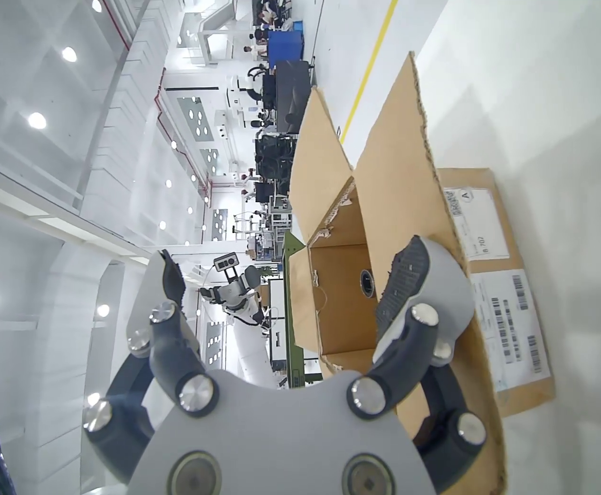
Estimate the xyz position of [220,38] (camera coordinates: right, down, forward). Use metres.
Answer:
(-2.103, -5.463, 5.325)

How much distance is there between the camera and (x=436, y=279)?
82 millimetres

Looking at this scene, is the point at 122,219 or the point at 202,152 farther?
the point at 202,152

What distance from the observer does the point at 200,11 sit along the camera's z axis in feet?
16.73

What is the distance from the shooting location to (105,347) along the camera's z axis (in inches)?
167.89

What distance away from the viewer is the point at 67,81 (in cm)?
316.8

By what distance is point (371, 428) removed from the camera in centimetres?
5.4

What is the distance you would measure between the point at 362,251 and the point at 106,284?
6.14 meters

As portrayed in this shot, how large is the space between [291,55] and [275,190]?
7.837 feet

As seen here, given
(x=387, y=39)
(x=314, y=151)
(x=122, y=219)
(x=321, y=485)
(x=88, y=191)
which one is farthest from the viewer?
(x=122, y=219)

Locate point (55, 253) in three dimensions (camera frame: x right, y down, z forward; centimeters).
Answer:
(-454.7, 11.9, 373.9)

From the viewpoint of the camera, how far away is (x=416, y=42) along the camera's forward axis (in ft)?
3.78

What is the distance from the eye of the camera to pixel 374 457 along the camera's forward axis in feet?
0.16

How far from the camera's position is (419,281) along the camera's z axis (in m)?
0.08

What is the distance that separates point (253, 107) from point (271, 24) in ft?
7.37

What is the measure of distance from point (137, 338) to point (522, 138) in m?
0.33

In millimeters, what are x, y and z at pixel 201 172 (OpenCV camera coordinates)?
(-3450, -2558, 7507)

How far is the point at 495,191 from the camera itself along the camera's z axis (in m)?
0.24

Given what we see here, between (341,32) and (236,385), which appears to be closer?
(236,385)

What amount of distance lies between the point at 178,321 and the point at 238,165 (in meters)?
7.87

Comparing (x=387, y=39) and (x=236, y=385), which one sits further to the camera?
(x=387, y=39)

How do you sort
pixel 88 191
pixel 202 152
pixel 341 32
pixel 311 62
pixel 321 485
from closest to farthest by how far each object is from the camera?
pixel 321 485 → pixel 341 32 → pixel 311 62 → pixel 88 191 → pixel 202 152

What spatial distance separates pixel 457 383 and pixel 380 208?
125mm
